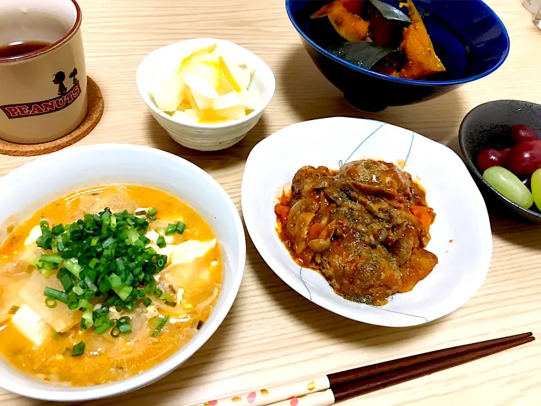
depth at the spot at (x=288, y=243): 37.8 cm
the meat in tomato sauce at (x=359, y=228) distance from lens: 37.5 cm
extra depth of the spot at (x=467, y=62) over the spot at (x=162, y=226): 10.3 cm
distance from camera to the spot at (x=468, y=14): 46.3 cm
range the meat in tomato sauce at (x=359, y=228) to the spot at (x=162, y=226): 12.9 cm
